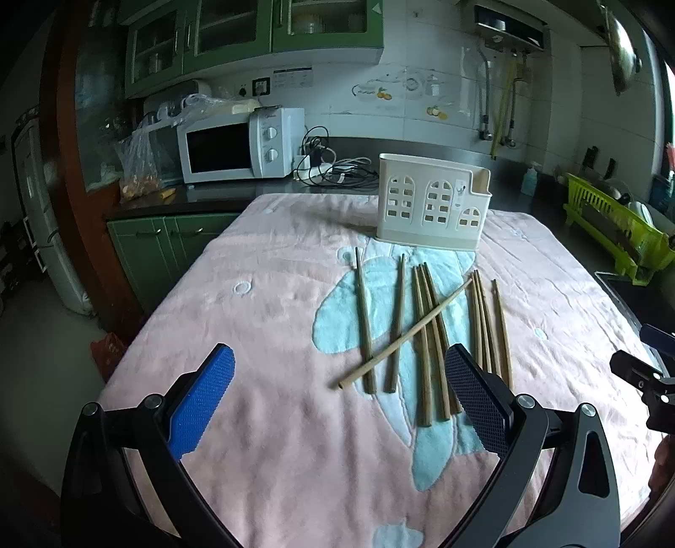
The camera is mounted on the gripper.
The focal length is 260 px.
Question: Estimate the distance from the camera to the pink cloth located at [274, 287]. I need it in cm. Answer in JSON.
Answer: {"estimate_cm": 33.4}

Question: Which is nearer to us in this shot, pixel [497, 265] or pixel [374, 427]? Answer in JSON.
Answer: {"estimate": "pixel [374, 427]"}

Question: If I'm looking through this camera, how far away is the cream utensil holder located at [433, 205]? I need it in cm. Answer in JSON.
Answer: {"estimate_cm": 39.2}

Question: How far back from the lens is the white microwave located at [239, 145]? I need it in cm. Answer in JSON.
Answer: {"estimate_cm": 75.9}

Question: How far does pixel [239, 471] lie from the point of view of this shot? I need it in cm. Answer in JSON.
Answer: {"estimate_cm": 14.5}

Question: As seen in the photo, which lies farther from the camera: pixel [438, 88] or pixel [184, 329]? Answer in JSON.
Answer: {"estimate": "pixel [438, 88]"}

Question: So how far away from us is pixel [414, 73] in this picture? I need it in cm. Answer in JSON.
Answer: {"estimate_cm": 84.4}

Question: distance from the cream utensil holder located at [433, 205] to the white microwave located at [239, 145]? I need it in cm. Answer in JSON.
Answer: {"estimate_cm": 69.2}

